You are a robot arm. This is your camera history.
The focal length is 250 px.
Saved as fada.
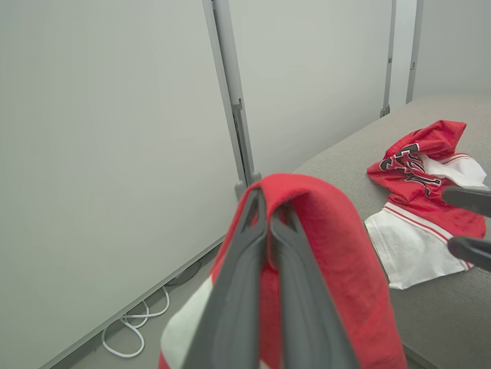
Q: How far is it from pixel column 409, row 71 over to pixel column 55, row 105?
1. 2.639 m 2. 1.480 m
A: 2
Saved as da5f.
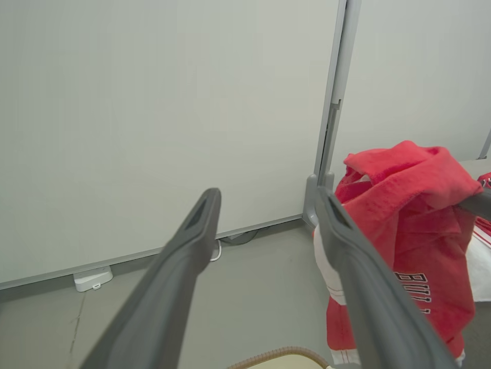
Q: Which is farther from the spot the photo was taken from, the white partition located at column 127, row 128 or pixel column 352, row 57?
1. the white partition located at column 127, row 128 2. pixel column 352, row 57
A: 2
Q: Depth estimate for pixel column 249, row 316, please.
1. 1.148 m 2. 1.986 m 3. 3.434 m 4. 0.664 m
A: 4
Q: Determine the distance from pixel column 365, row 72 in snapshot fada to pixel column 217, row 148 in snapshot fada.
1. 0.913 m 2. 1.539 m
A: 1
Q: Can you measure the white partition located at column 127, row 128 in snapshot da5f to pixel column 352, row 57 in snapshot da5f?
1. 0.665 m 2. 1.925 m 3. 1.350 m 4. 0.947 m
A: 1
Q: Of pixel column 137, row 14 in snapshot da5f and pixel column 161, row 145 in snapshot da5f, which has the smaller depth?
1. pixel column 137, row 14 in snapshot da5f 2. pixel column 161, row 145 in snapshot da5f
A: 1
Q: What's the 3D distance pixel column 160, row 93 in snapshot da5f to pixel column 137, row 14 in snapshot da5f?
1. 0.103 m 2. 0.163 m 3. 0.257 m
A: 2
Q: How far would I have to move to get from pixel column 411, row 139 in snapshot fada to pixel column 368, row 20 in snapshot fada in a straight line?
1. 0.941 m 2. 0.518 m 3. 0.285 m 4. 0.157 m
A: 1
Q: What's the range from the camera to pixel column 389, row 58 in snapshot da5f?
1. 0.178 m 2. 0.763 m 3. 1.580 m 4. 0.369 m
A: 2
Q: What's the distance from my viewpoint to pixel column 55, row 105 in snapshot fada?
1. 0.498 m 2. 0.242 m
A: 1
